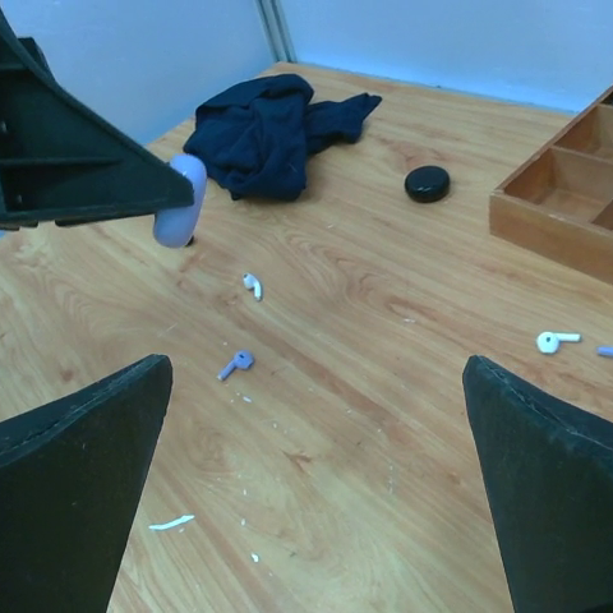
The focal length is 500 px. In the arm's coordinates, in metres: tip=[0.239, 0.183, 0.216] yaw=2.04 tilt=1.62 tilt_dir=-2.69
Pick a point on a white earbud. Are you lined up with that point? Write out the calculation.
White earbud: at (252, 284)
Spot straight below the gripper: (400, 570)
Gap right in the picture ≈ -0.124 m
Gap up in the picture ≈ 0.268 m
Picture right, in the arm's axes = (cos(yaw), sin(yaw)) = (cos(2.04), sin(2.04)) = (-0.452, 0.892)
Picture up, in the arm's axes = (-sin(yaw), cos(yaw)) = (-0.892, -0.452)
Move = gap right * picture right + gap up * picture up = -0.124 * (-0.452, 0.892) + 0.268 * (-0.892, -0.452) = (-0.183, -0.232) m
Goal = tip + move = (0.239, 0.183) + (-0.183, -0.232) = (0.056, -0.049) m
Distance to move = sqrt((-0.183)^2 + (-0.232)^2) = 0.295 m
Lined up (within 0.02 m)? 0.295 >= 0.02, so no
